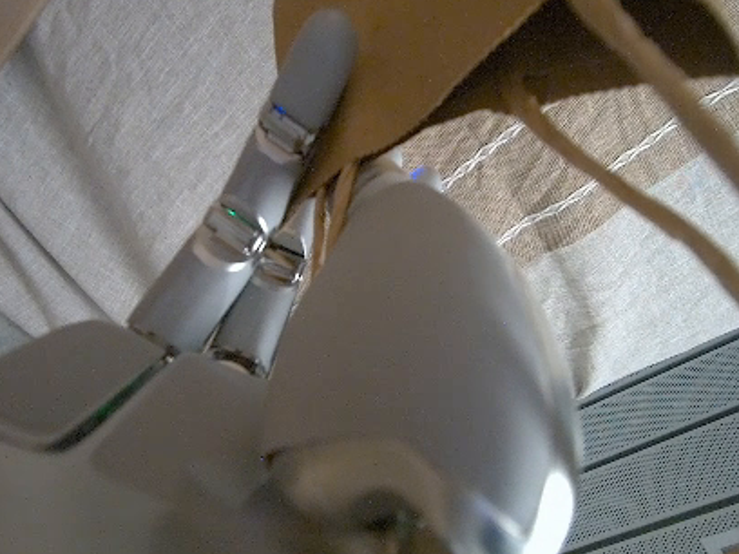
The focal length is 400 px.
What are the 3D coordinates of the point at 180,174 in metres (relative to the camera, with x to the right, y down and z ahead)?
(-0.235, -0.117, 0.494)

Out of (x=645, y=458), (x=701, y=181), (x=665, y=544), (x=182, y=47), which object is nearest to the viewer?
(x=182, y=47)

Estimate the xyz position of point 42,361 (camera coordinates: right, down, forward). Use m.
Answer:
(-0.053, 0.013, 0.064)

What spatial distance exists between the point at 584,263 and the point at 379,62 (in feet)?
1.733

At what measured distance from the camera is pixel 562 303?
0.581 metres

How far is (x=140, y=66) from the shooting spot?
43.8cm

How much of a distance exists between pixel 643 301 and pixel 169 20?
0.673 meters

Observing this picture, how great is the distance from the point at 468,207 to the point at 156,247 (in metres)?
0.416

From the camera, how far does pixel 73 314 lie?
0.586m

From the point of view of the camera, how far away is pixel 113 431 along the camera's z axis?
57 mm

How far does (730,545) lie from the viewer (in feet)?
3.167

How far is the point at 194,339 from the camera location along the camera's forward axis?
0.303 feet

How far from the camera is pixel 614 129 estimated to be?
0.463 m

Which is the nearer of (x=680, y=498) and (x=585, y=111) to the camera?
(x=585, y=111)

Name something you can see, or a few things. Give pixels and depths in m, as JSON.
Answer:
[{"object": "brown paper bag", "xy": [477, 17], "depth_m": 0.078}]

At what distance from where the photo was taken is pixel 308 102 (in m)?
0.093

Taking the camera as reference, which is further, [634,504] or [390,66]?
[634,504]

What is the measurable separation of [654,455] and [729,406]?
227 mm
